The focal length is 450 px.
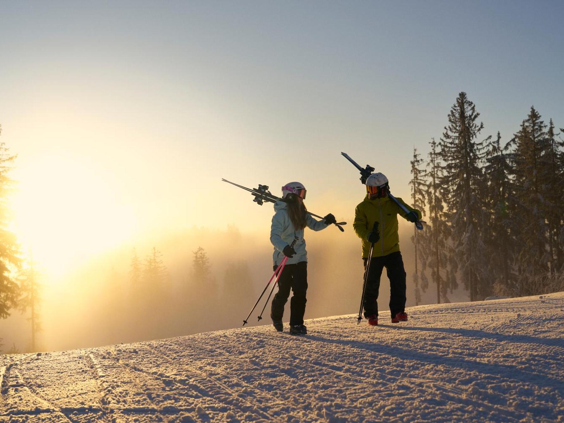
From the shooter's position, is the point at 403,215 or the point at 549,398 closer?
the point at 549,398

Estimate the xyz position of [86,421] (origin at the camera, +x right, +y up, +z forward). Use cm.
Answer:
(-133, -143, 302)

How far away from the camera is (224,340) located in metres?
6.14

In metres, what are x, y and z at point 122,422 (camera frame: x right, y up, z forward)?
(-1.06, -1.40, 2.95)

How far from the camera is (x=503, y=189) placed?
36.4 meters

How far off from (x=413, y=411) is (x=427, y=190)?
44062 millimetres

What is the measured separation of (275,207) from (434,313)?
11.1 ft

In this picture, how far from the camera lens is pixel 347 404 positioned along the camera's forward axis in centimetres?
296

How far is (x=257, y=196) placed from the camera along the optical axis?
843 cm

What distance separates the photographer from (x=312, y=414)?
2844 millimetres

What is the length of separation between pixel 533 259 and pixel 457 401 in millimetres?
36162

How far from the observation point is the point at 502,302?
871 cm

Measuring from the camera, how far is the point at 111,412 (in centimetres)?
317

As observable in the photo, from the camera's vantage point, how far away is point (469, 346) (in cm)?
430

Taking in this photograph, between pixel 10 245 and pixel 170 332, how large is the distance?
159ft

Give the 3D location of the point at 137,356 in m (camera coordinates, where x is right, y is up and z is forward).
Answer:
(-1.79, -1.80, 5.52)

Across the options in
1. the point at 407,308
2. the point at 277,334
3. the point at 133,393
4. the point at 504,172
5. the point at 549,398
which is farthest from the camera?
the point at 504,172

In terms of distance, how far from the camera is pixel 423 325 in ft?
20.0

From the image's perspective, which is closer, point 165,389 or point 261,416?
point 261,416

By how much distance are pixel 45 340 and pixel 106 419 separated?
73.9 m

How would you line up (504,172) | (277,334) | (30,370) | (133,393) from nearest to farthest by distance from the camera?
(133,393)
(30,370)
(277,334)
(504,172)

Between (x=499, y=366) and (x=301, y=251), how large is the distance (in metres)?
3.60

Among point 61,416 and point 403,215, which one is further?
point 403,215
